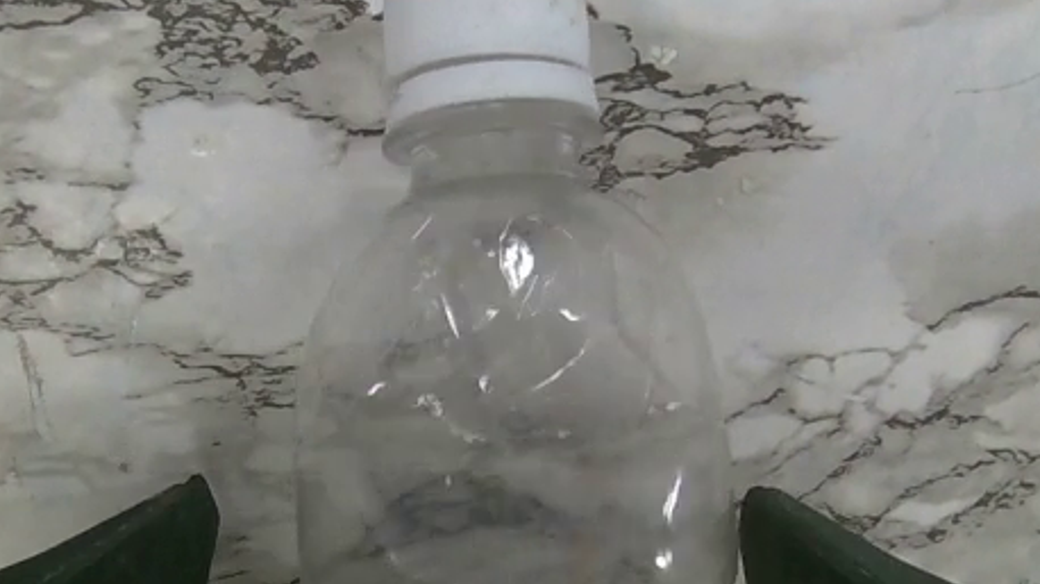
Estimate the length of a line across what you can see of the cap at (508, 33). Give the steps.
Physical span ≈ 2.9 cm
Opposite edges: (388, 41), (587, 28)
Span in pixels = √((587 - 388)² + (41 - 28)²) = 199 px
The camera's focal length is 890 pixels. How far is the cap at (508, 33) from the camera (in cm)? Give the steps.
Depth = focal length × physical span / span in pixels = 890 × 2.9 / 199 = 13.0 cm
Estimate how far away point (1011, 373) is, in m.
0.196
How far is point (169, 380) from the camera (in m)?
0.150
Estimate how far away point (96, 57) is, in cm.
14.1
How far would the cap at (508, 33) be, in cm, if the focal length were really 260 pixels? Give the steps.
Depth = focal length × physical span / span in pixels = 260 × 2.9 / 199 = 3.8 cm
